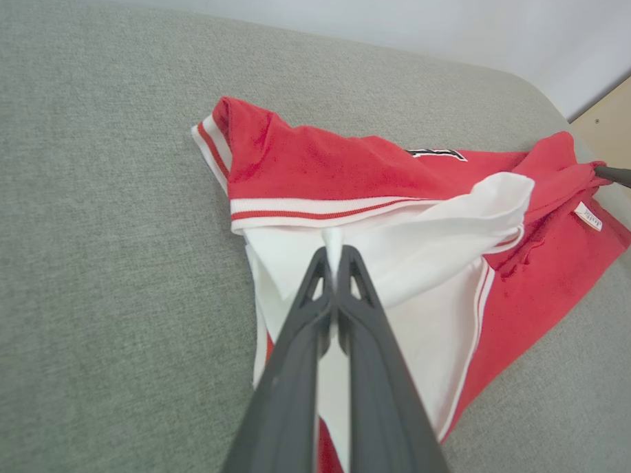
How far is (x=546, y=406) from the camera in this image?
22.5 centimetres

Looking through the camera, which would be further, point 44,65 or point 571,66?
point 571,66

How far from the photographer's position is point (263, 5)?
42.0 cm

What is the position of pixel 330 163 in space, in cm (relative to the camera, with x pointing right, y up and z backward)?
(0.9, 4.1, -18.8)

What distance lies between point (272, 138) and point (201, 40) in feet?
0.42

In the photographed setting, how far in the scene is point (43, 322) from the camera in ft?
0.40

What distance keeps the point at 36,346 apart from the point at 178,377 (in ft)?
0.16

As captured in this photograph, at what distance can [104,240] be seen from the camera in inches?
5.64

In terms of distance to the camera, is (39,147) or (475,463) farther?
(475,463)

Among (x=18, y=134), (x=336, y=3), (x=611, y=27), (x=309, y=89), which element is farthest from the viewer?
(x=611, y=27)

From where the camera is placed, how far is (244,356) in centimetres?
14.7

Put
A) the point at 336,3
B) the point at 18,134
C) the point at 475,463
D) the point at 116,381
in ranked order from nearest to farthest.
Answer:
the point at 116,381 → the point at 18,134 → the point at 475,463 → the point at 336,3

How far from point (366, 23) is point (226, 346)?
1.745 feet

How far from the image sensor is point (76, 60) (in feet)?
0.60

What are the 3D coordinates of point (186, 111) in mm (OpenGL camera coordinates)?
(-75, 74, -198)

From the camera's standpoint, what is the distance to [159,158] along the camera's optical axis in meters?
0.17

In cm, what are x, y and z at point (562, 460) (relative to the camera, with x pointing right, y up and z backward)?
(15.9, -14.6, -21.1)

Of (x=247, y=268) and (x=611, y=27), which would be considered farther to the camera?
(x=611, y=27)

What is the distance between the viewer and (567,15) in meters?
0.64

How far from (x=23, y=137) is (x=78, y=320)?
88mm

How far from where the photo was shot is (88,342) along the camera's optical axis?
0.412 feet

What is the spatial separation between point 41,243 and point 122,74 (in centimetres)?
11.2
